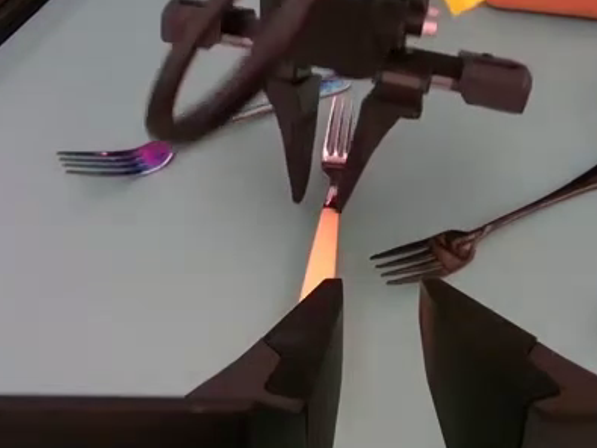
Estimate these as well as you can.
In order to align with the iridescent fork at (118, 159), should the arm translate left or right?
left
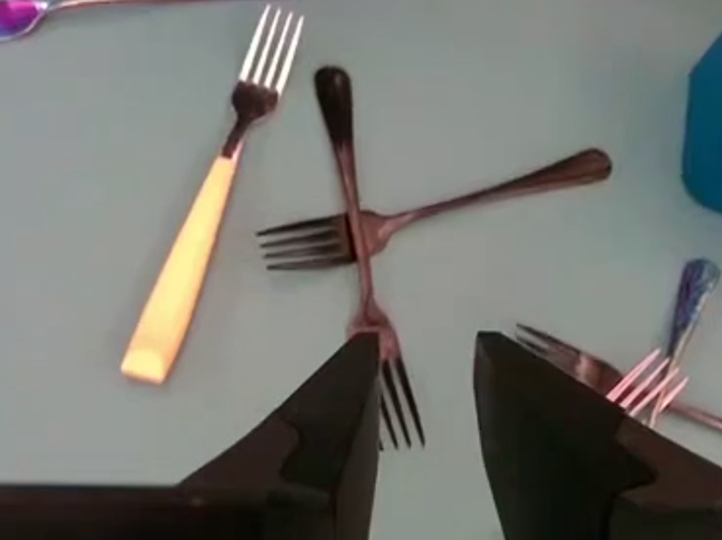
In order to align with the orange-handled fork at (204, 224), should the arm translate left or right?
left
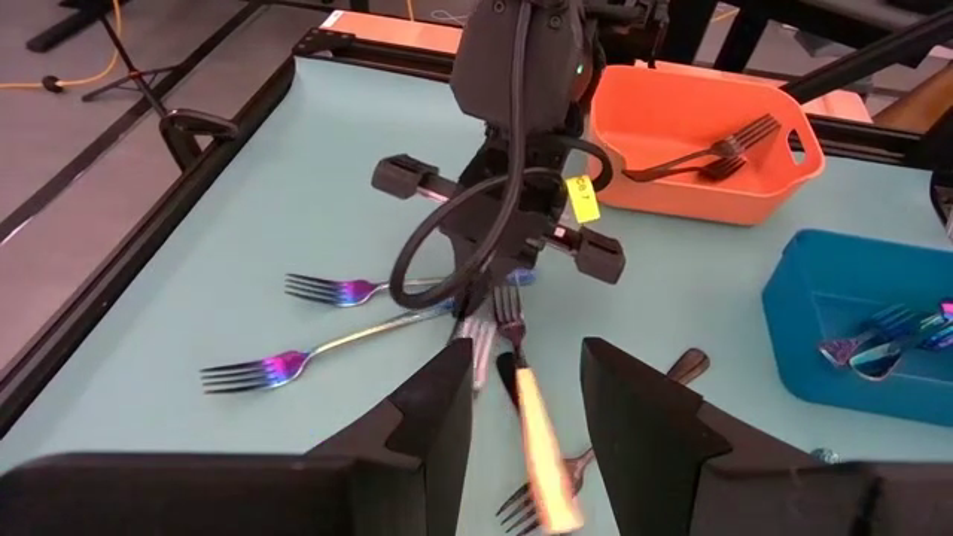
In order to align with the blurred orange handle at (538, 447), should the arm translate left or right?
right
